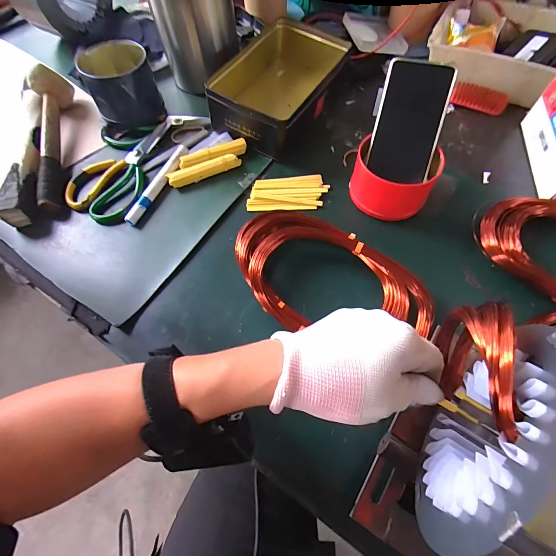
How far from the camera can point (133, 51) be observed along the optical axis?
0.487 meters

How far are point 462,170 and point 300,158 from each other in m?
0.241

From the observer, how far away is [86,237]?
0.430 meters

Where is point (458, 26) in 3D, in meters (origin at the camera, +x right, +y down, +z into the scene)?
(0.301, -0.418, 0.528)

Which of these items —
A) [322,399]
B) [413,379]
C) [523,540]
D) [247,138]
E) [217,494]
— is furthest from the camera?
[247,138]

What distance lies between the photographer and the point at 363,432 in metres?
0.316

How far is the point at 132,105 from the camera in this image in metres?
0.486

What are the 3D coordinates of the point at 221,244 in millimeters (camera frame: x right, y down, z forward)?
(-74, -44, 415)

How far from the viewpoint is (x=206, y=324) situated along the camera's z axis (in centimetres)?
36.6

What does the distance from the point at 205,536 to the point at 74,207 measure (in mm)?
465

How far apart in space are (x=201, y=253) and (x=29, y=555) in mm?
1037

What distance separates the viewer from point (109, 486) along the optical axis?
930 mm

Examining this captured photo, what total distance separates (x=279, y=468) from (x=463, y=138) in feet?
1.756

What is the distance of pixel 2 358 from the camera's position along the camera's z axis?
1265 millimetres

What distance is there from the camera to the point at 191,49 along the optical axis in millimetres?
511

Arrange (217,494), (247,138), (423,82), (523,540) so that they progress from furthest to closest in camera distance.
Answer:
(247,138), (217,494), (423,82), (523,540)

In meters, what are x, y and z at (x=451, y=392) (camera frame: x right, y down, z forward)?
(0.139, 0.092, 0.254)

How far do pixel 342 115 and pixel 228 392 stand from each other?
0.495m

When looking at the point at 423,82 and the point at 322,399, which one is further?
the point at 423,82

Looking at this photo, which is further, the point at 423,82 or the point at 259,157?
the point at 259,157

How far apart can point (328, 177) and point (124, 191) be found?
11.80 inches

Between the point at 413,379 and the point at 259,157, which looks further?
the point at 259,157

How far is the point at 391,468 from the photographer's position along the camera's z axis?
27.8 cm
